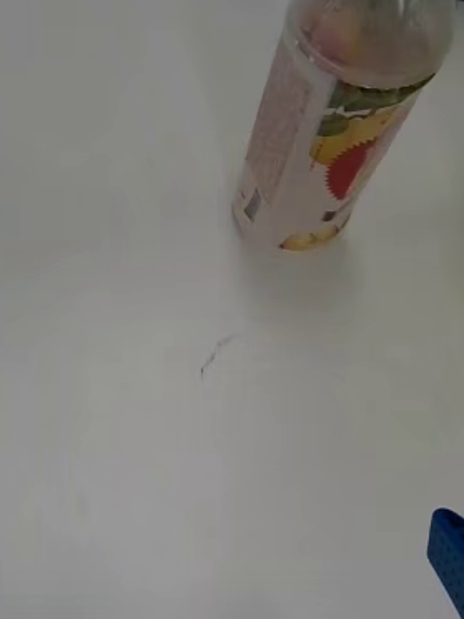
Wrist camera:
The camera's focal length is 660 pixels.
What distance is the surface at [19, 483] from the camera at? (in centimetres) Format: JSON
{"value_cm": 30.4}

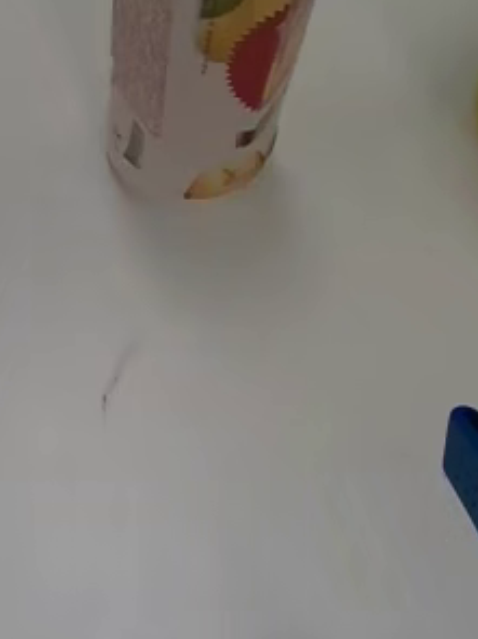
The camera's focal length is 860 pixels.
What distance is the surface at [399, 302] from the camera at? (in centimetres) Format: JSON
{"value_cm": 33.5}

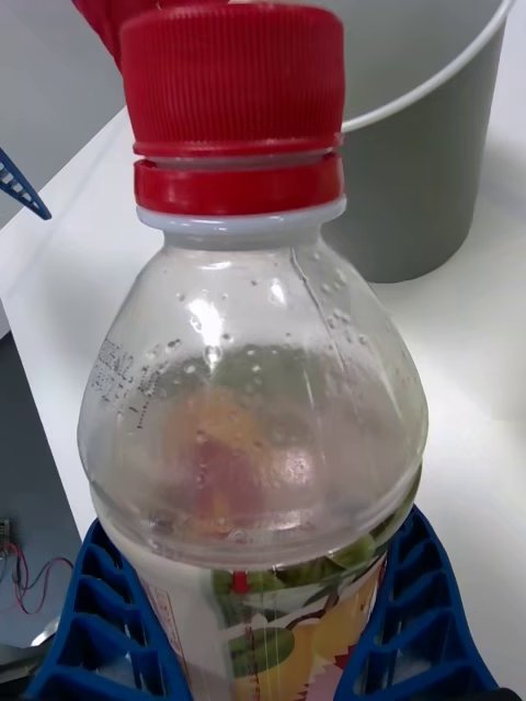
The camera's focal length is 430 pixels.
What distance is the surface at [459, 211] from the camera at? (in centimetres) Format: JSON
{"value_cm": 36.6}

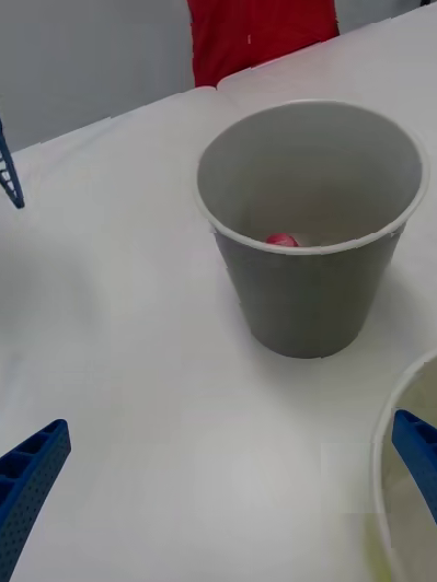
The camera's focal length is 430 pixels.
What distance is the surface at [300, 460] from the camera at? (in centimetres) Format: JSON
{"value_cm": 45.0}

